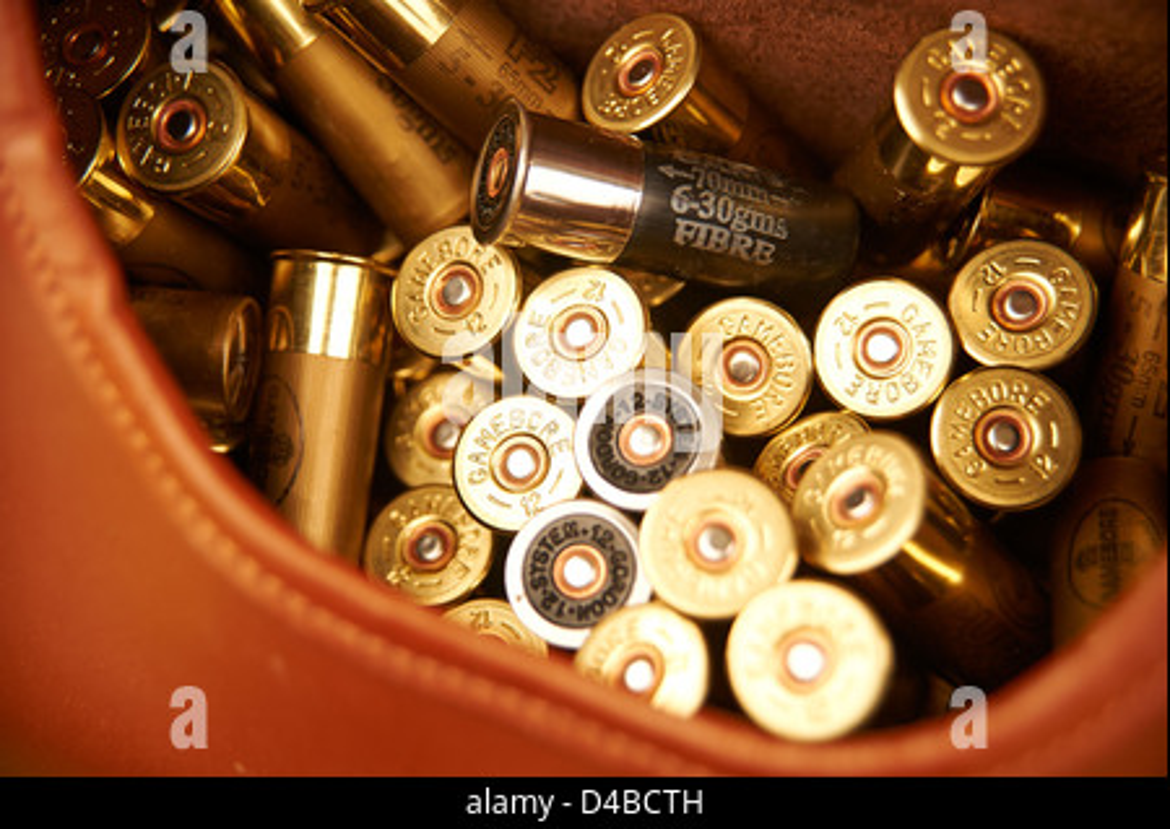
Question: camera to the spent shell casing at (x=656, y=206) longer than camera to pixel (x=835, y=635)? True or false?
Answer: true

Question: Pixel (x=607, y=274) is how far from the camera? Answer in cm.
Answer: 21.6

Question: What depth does the camera see pixel (x=747, y=445) at? Answer in cm.
Answer: 22.1

Question: What's the camera's distance to pixel (x=539, y=482)? Answer in cm.
Answer: 21.4

Question: Please estimate how far pixel (x=747, y=445) lies from the spent shell casing at (x=656, y=206). Answer in cm.
Answer: 4.1

